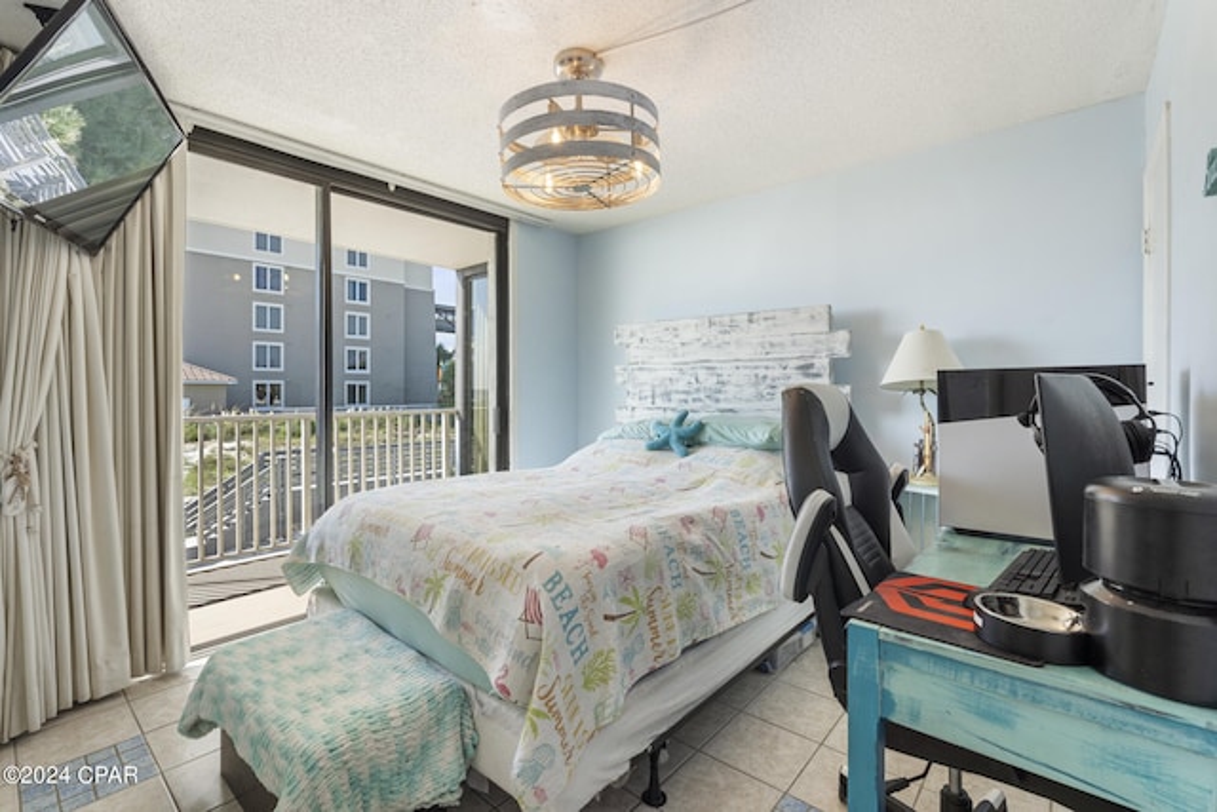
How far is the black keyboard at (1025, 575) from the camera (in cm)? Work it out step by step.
Edge pixels: (989, 585), (1060, 584)
Real size ≈ 13.6 cm
Apparent size = √((1060 - 989)² + (585 - 584)²) = 71 px
Focal length ≈ 560 px
Distance = focal length × real size / apparent size = 560 × 13.6 / 71 = 107.3 cm
